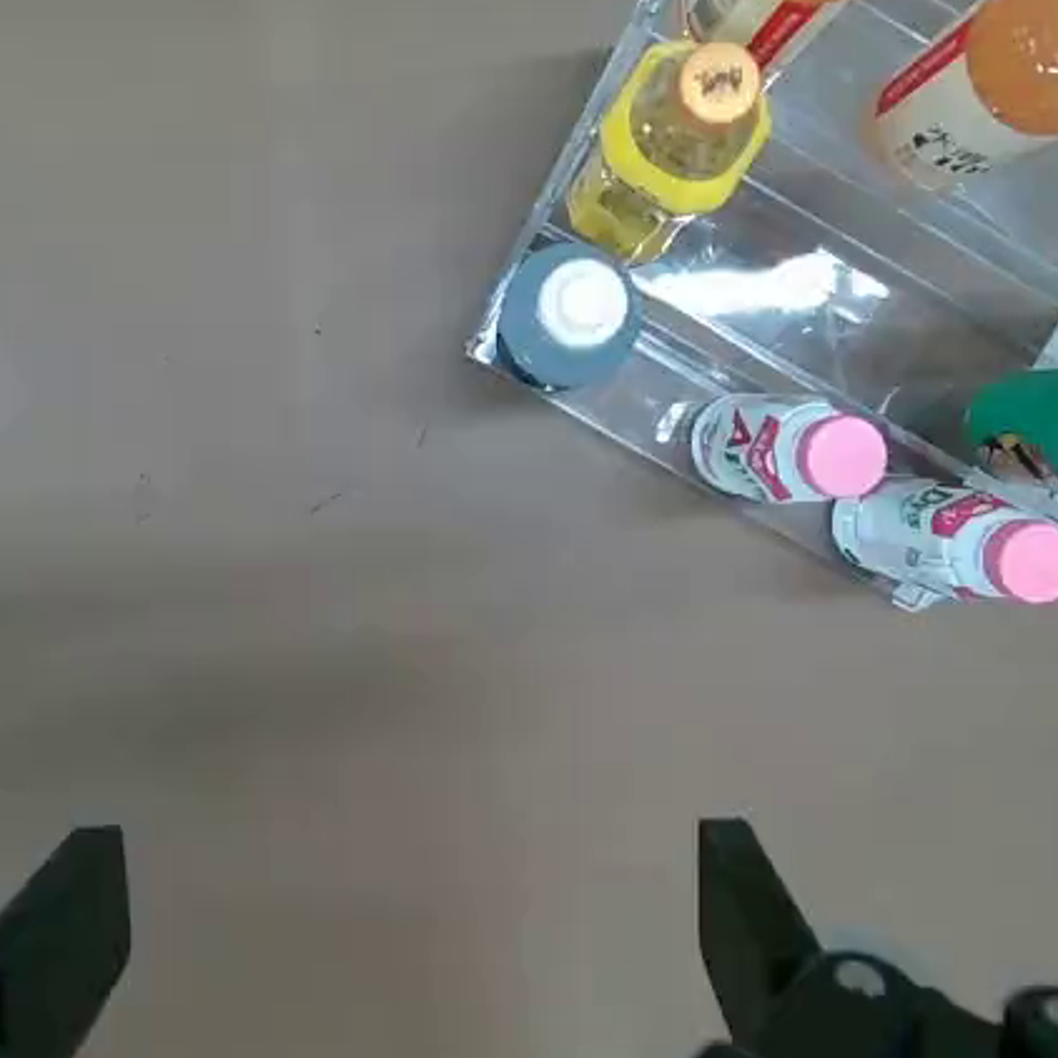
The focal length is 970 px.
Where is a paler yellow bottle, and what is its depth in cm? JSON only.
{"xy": [685, 126], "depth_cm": 35.0}
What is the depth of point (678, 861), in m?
0.679
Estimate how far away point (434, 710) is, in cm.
67.1
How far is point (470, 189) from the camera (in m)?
0.642
